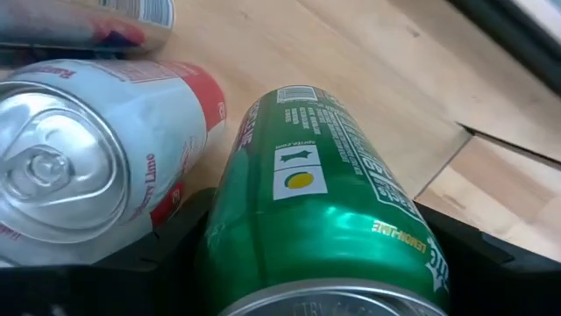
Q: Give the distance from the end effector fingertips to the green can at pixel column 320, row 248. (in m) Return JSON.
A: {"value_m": 0.052}
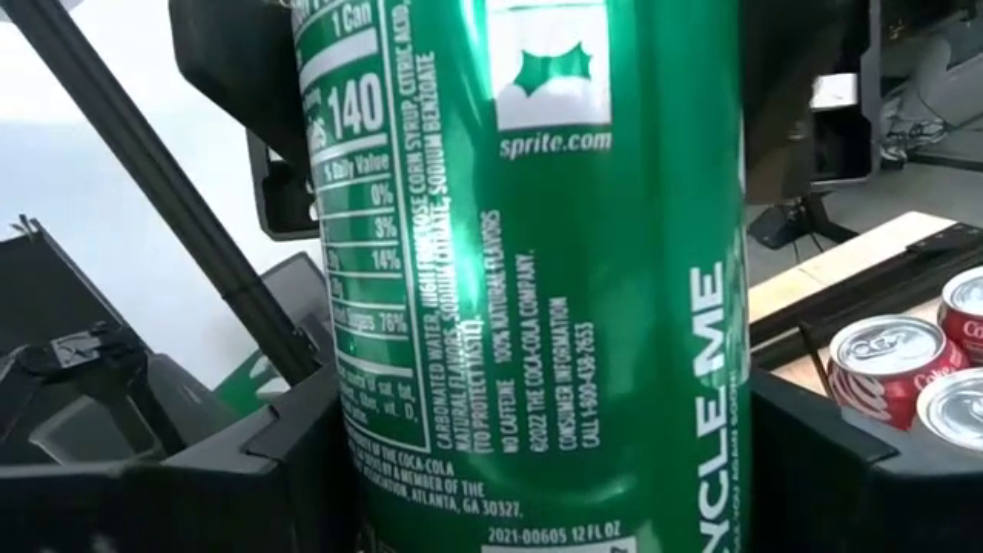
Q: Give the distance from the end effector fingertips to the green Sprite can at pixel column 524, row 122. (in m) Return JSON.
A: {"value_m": 0.066}
